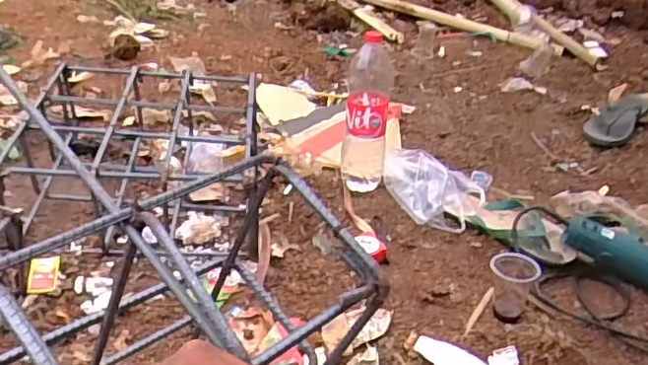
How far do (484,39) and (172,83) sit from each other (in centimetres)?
112.6

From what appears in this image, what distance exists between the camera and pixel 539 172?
136.8 cm

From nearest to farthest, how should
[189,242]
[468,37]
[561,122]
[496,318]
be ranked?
1. [496,318]
2. [189,242]
3. [561,122]
4. [468,37]

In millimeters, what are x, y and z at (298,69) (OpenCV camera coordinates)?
(-72, -321, 1713)

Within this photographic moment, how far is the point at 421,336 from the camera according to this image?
0.898 meters

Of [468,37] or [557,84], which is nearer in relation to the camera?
[557,84]

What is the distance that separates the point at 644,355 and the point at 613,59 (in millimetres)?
1317

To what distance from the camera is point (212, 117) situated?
1393mm

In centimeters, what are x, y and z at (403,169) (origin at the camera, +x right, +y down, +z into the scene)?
(16.4, -2.7, 124.1)

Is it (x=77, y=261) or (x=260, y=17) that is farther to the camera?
(x=260, y=17)

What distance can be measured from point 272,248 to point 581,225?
0.537 metres

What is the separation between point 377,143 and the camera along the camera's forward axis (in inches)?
46.77

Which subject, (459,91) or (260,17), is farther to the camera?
(260,17)

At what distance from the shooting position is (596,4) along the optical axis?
2.380 m

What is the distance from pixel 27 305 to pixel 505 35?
1756mm

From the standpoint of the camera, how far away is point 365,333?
0.889m

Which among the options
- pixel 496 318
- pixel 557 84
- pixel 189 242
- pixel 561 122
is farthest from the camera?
pixel 557 84

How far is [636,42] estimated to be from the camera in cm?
212.4

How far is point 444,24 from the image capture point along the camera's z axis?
2.152m

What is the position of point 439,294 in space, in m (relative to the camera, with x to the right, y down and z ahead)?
(0.189, 0.182, 0.980)

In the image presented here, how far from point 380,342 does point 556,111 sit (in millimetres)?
1020

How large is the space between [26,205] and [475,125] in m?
1.040

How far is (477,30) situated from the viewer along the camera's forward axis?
210.9 cm
